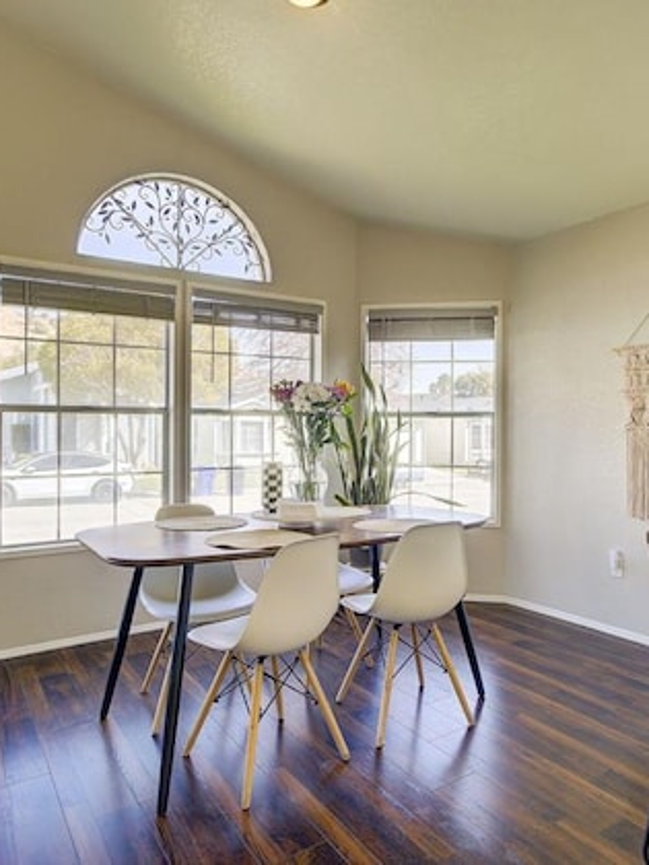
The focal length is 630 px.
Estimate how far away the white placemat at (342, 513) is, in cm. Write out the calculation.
Edge pixels: (318, 511), (371, 511)
Physical span ≈ 25.9 cm
Span in pixels = 371 - 318 = 53 px
Depth = focal length · physical span / span in pixels = 630 · 25.9 / 53 = 307.9 cm
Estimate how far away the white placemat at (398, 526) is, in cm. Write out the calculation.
Edge pixels: (361, 520), (434, 522)
Physical span ≈ 31.6 cm
Span in pixels = √((434 - 361)² + (522 - 520)²) = 73 px
Depth = focal length · physical span / span in pixels = 630 · 31.6 / 73 = 272.7 cm
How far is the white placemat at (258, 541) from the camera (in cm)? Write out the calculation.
Edge pixels: (207, 538), (309, 538)
Physical span ≈ 38.7 cm
Span in pixels = 309 - 207 = 102 px
Depth = focal length · physical span / span in pixels = 630 · 38.7 / 102 = 239.0 cm
